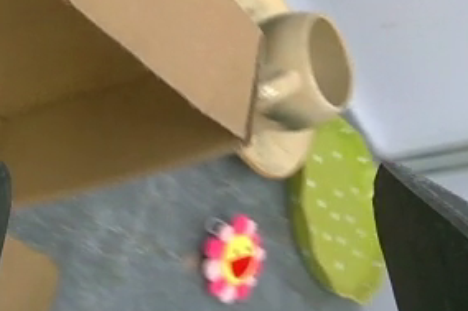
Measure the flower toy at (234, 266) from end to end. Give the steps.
Real size: about 6.6 cm
Edge pixels: (234, 218), (234, 301)
Size in the image = 301 - 218 = 83 px
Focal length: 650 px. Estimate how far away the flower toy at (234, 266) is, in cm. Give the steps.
Distance from the camera = focal length * real size / size in the image = 650 * 6.6 / 83 = 51.7 cm
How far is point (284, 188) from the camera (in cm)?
62.5
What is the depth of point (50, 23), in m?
0.300
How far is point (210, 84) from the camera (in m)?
0.254
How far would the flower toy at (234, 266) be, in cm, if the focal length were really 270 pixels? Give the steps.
Distance from the camera = focal length * real size / size in the image = 270 * 6.6 / 83 = 21.5 cm
